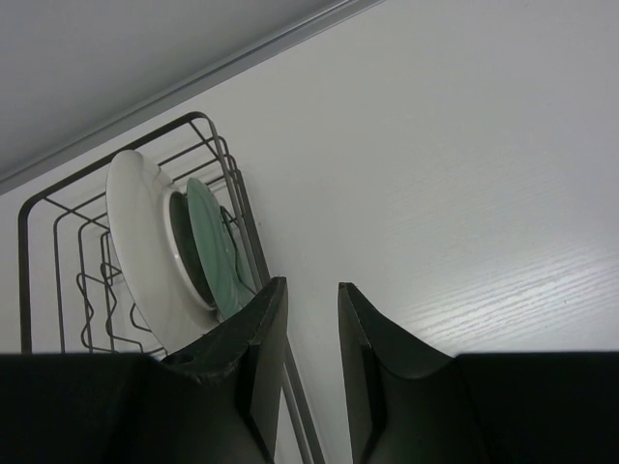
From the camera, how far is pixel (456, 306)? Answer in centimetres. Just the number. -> 36.1
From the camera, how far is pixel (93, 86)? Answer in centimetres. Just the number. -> 55.0
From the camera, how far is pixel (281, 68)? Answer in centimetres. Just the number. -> 50.8
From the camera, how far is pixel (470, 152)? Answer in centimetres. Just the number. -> 40.0
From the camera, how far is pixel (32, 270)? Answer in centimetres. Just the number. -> 53.0
